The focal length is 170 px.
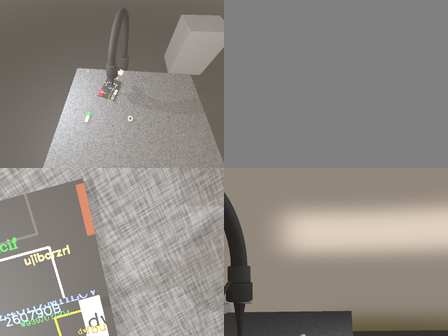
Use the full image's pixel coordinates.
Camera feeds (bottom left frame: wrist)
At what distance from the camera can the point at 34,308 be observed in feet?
0.417

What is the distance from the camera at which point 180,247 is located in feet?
0.572

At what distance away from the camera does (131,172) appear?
154mm

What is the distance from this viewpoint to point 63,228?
12.9 cm

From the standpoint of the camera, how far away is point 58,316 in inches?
5.28

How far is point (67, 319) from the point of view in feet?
0.448

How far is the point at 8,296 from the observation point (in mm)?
120

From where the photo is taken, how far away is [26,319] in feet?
0.413

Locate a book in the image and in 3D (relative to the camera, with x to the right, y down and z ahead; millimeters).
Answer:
(26, 292), at (-70, 33, 124)
